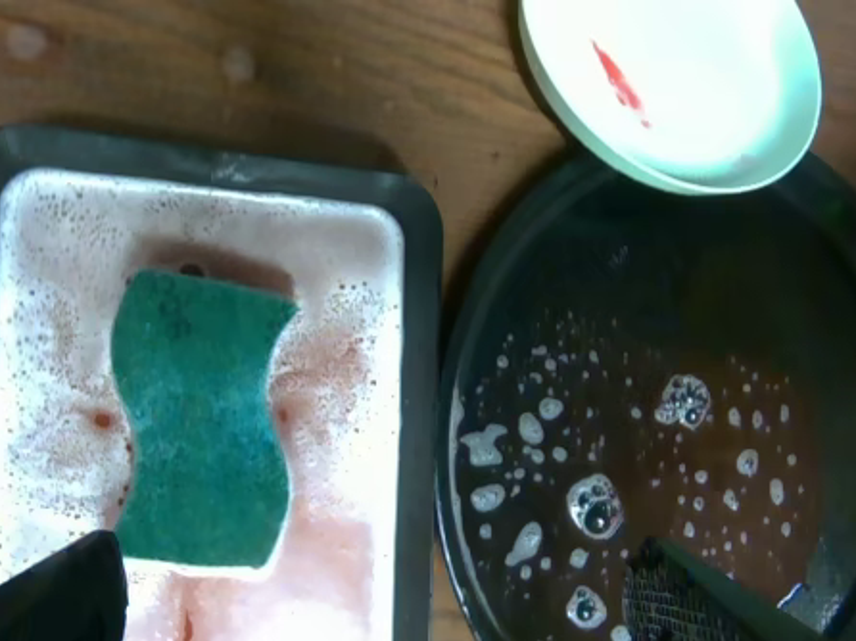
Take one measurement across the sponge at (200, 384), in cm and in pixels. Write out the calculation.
Physical size ~ 11.4 cm
Edges: (193, 564), (205, 279)
Size in the image = sqrt((205 - 193)**2 + (564 - 279)**2) = 285 px
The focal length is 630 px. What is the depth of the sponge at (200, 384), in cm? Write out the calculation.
Depth = focal length * physical size / size in the image = 630 * 11.4 / 285 = 25.2 cm
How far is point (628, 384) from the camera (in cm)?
34.3
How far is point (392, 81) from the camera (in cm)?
31.0
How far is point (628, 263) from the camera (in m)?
0.345
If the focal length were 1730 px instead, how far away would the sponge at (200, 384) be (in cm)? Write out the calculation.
Depth = focal length * physical size / size in the image = 1730 * 11.4 / 285 = 69.2 cm
